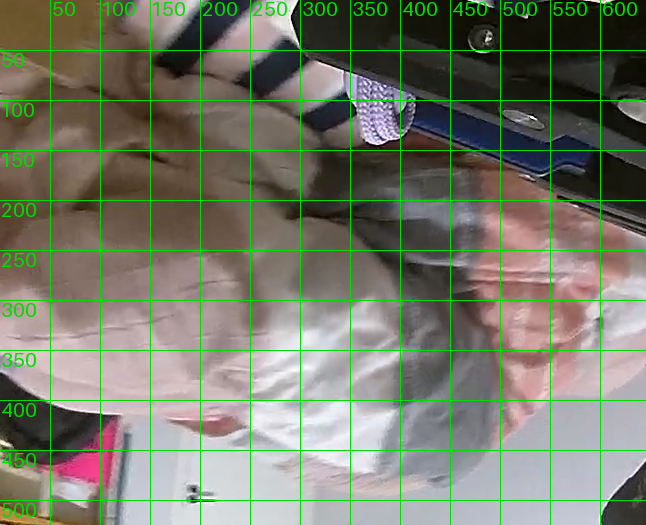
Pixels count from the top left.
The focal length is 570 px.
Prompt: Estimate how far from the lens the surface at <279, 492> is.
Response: Around 3.394 m

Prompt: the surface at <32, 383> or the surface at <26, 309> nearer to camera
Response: The surface at <26, 309>

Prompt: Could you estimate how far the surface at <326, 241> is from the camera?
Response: Around 0.480 m

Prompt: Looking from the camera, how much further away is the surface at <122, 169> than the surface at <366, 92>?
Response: Around 0.276 m

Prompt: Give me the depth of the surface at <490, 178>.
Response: Around 0.489 m

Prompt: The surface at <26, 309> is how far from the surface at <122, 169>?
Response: Around 0.125 m

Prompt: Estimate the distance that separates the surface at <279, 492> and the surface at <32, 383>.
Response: Around 3.022 m

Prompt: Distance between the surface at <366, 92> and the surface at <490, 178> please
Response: Around 0.394 m

